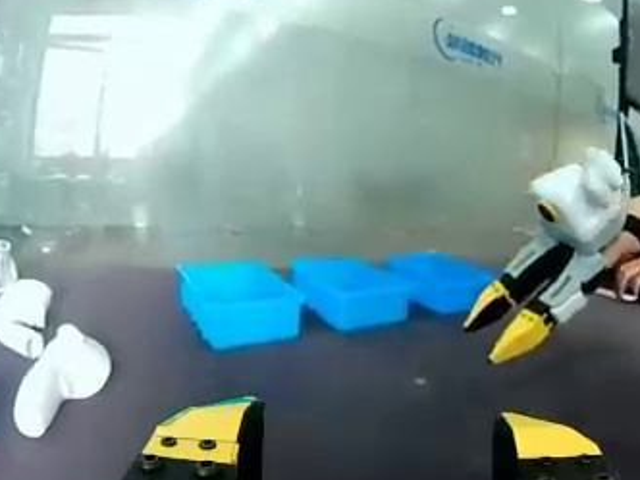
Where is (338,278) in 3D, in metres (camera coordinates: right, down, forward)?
(0.029, 0.061, 0.649)

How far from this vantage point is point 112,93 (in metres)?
0.593

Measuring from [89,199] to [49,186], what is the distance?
8.1 centimetres

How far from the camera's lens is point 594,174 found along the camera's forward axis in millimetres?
277

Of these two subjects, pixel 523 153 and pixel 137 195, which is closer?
pixel 137 195

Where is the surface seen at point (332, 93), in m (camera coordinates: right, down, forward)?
(0.019, -0.285, 0.760)

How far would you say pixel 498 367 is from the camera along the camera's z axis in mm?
407

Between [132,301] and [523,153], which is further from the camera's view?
[523,153]

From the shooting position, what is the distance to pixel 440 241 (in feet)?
3.145

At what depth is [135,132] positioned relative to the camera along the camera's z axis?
0.627 meters

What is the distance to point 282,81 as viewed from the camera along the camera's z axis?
0.715 m

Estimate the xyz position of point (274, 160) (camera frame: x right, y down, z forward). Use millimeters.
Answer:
(-86, -145, 745)

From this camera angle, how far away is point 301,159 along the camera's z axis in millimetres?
766

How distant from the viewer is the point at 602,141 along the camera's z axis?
1.222 meters

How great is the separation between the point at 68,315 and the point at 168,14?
503 mm

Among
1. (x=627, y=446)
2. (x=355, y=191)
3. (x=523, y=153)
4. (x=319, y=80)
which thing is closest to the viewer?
(x=627, y=446)

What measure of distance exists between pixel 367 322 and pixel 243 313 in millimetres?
168

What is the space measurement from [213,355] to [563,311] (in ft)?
1.146

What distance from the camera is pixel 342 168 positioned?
806mm

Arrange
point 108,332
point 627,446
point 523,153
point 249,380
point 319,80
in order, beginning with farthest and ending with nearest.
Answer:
point 523,153 > point 319,80 > point 108,332 > point 249,380 > point 627,446

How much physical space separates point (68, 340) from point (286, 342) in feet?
0.812

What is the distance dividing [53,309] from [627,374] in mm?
739

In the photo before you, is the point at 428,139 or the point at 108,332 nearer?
the point at 108,332
